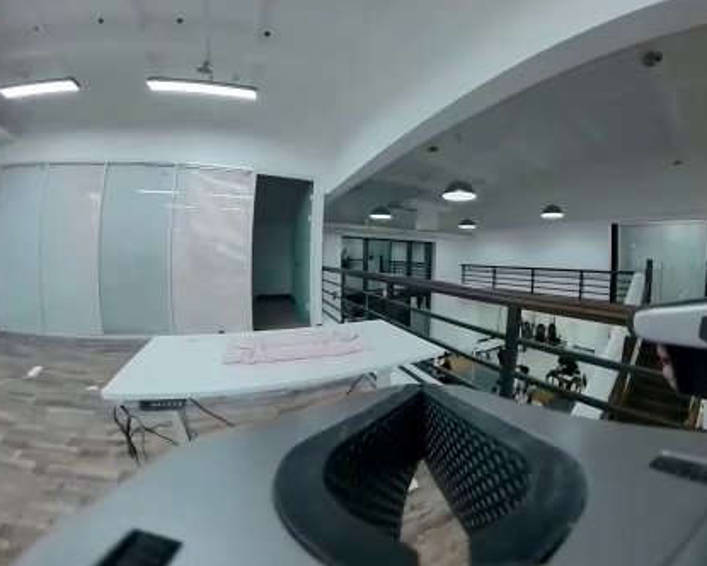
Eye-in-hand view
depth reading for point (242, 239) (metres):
3.58
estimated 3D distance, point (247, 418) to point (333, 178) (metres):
3.07
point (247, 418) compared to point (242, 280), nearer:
point (247, 418)
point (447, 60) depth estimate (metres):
1.31
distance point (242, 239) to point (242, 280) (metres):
0.56
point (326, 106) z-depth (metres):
3.51
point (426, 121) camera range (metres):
1.58
